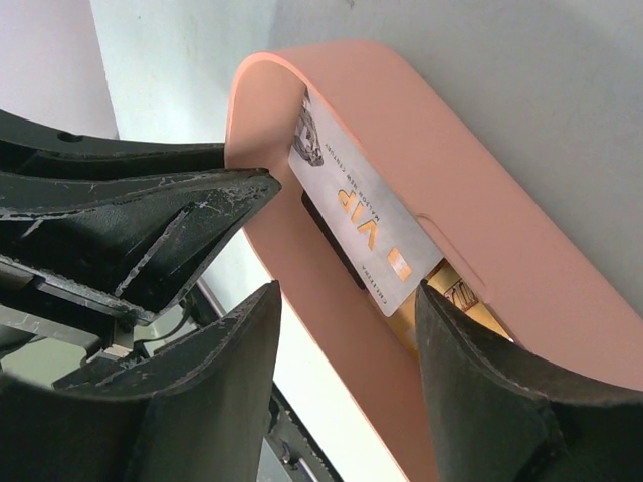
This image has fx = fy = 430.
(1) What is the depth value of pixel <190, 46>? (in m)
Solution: About 0.269 m from the camera.
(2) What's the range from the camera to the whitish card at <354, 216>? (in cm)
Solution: 16.9 cm.
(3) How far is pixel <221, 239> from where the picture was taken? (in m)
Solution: Around 0.189 m.
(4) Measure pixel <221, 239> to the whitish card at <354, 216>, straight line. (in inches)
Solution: Somewhere around 2.4 in.
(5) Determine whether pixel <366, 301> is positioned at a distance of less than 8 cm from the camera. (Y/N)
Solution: N
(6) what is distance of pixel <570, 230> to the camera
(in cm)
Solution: Pixel <570, 230> sits about 11.7 cm away.
